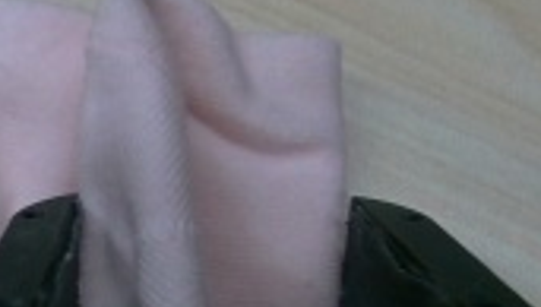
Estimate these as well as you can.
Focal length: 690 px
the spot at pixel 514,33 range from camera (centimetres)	15.0
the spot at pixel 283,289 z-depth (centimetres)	9.5
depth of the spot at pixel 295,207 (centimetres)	9.9
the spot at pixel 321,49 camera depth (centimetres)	11.0
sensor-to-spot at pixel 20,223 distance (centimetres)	8.2
